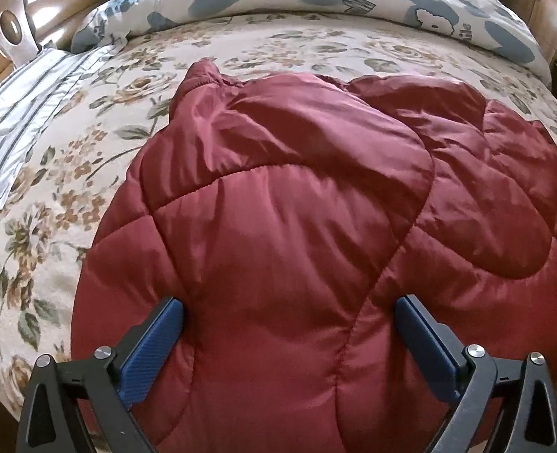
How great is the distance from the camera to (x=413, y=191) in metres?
0.122

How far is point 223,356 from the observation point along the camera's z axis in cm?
10.7

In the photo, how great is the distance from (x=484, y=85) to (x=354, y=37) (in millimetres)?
329

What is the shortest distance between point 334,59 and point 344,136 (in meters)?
0.375

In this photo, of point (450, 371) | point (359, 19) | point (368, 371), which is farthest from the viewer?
point (359, 19)

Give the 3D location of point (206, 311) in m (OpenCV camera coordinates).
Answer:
(-0.034, 0.040, 0.117)

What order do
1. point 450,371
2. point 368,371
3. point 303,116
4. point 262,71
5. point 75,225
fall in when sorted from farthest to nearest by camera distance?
point 262,71
point 75,225
point 303,116
point 368,371
point 450,371

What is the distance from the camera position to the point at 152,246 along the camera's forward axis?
127 mm

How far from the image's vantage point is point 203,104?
172 millimetres

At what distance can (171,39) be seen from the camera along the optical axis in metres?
0.550

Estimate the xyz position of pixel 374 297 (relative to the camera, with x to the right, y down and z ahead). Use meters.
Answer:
(0.044, 0.033, 0.113)

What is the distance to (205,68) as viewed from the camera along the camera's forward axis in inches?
7.66

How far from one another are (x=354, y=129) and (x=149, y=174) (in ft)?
0.422

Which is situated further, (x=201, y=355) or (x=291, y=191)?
(x=291, y=191)

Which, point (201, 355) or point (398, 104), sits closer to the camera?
point (201, 355)

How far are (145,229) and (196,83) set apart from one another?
13.0 centimetres

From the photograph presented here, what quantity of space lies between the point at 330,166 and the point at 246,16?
77.0 cm

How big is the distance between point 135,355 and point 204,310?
0.049 meters

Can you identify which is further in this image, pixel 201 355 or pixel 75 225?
pixel 75 225

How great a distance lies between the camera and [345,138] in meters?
0.140

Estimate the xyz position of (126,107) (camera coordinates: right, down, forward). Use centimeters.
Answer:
(-28.8, -21.9, 38.6)

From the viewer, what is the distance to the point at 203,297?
0.388ft

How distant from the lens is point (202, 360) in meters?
0.108
